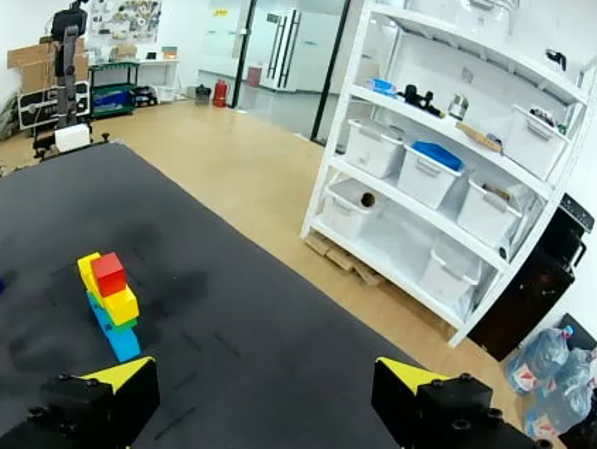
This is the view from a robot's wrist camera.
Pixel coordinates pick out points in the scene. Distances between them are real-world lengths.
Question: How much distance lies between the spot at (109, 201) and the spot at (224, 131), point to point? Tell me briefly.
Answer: Somewhere around 2915 millimeters.

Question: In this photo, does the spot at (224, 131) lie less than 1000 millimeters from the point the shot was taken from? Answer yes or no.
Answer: no

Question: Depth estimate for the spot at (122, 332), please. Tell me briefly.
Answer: Maybe 279 millimeters.

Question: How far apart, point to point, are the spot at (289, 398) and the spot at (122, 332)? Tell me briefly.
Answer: I get 210 millimeters.

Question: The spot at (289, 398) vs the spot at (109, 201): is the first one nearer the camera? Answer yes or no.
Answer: yes

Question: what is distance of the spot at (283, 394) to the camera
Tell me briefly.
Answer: Looks like 311 millimeters.

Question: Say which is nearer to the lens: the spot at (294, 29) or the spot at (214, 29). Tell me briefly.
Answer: That would be the spot at (294, 29).

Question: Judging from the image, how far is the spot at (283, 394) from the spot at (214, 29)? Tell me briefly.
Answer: Estimated: 4854 millimeters.

